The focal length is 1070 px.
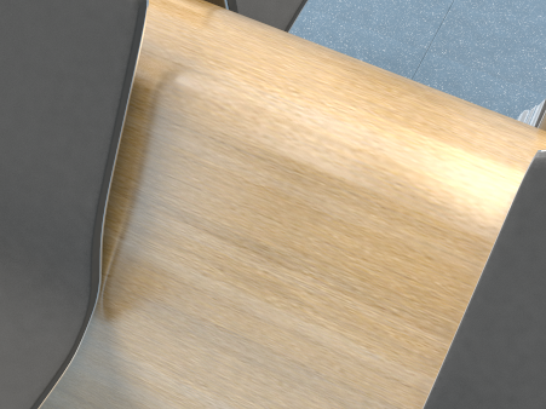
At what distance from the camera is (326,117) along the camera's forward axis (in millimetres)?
1315

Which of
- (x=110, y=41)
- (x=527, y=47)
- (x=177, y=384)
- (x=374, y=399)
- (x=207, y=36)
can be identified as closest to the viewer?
(x=110, y=41)

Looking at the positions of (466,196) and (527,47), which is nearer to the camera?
(466,196)

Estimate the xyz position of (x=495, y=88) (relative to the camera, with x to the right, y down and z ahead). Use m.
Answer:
(0.51, -0.27, 2.49)

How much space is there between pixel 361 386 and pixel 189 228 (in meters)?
0.31

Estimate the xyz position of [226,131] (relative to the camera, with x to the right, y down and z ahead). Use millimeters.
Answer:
(-58, -92, 1345)

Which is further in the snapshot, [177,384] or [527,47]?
[527,47]

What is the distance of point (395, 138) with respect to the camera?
1301 mm

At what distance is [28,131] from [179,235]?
0.25 m

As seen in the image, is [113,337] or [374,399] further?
[113,337]

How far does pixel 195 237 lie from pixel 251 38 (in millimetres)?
277

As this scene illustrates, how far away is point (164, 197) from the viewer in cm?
143

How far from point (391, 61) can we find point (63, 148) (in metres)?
1.30

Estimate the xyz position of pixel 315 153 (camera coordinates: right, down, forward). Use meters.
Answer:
(0.05, -0.06, 1.32)

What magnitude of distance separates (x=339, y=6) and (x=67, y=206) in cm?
137

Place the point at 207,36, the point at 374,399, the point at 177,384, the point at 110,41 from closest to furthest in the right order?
the point at 110,41
the point at 207,36
the point at 374,399
the point at 177,384

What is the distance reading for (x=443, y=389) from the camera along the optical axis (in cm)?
132

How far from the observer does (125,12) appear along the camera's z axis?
1247 millimetres

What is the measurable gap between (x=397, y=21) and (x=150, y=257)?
1.31 meters

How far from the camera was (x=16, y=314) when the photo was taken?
60.7 inches

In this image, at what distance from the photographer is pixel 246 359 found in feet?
4.93

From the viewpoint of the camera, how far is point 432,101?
1336 mm

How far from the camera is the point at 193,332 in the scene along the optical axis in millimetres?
1513
